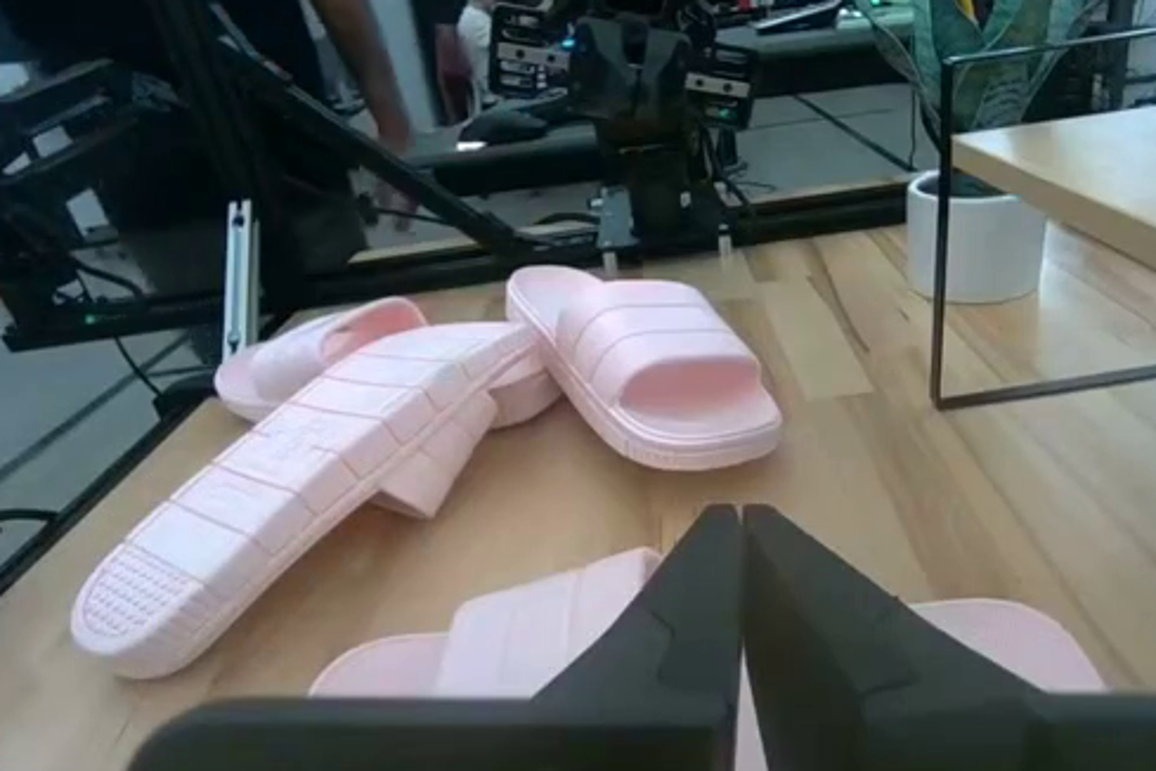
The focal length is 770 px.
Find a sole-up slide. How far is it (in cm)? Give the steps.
Position in the image: (299, 471)
Edges: (93, 654), (474, 324)
Apparent size = √((474 - 93)² + (654 - 324)²) = 504 px
Physical size ≈ 23.1 cm
Depth = focal length · physical size / apparent size = 770 · 23.1 / 504 = 35.3 cm
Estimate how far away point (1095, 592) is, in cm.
29.5
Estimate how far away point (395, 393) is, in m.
0.379
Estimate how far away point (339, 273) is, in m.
0.759
